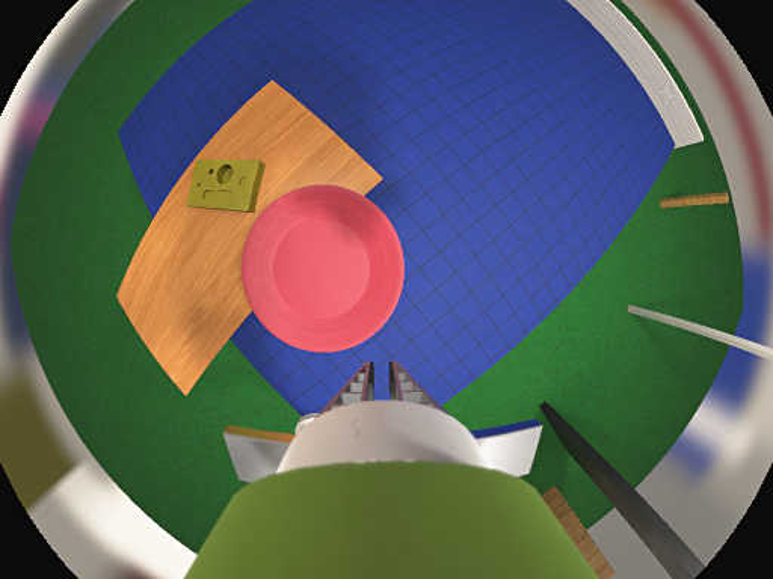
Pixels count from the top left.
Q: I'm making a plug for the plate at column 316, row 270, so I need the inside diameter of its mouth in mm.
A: 244
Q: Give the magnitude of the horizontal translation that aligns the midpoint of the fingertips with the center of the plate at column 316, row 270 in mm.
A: 105
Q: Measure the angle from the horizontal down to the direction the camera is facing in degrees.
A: 82
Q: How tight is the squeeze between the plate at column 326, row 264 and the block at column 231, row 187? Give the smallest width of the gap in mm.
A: 20
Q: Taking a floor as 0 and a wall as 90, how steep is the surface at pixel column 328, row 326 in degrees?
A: 20
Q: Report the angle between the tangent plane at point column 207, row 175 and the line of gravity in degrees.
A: 89
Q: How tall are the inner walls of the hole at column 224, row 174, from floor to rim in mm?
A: 21
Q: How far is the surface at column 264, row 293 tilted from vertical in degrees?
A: 70
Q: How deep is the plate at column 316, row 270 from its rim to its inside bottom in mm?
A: 17
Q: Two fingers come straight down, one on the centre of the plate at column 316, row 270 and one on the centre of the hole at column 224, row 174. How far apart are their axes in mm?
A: 230
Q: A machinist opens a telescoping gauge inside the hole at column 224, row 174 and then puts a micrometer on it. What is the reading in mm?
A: 35
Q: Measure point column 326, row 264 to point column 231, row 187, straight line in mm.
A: 205
